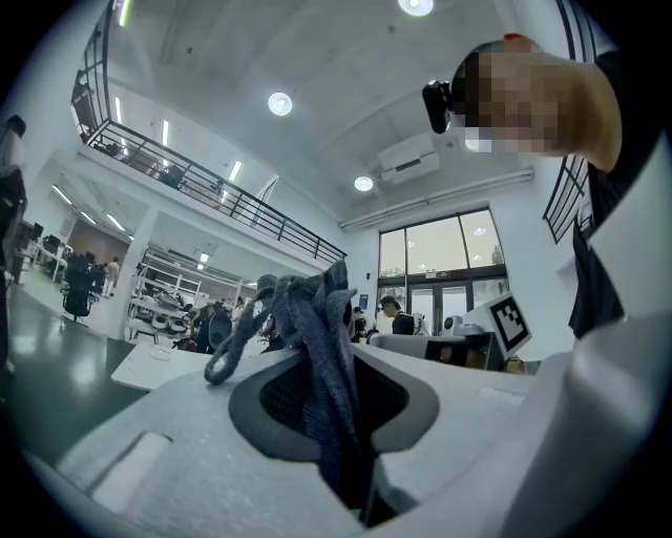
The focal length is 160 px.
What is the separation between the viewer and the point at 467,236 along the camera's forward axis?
11.442 ft

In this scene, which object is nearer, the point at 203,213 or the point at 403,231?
the point at 203,213

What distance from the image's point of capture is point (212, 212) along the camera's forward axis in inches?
100.34

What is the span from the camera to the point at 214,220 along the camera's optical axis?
2.610 meters

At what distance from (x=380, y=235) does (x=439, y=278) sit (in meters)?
2.498

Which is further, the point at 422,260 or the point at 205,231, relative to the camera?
the point at 422,260

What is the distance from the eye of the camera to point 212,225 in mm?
2620

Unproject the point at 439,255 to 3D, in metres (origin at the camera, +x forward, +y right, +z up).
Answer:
(3.881, 2.929, 0.294)

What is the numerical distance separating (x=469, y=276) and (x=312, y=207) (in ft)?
16.290

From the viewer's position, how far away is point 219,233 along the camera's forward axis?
272.6 centimetres

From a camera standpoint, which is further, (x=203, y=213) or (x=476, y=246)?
(x=476, y=246)

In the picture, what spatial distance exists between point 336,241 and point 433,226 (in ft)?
10.713

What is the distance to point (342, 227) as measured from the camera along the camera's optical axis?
5.945m

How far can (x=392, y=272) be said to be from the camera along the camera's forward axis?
4661 mm

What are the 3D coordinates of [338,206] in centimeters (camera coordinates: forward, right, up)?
(573.0, 21.8, 225.7)

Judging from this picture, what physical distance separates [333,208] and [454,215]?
3.984m

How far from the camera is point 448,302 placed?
132.08 inches

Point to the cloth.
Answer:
[314, 347]
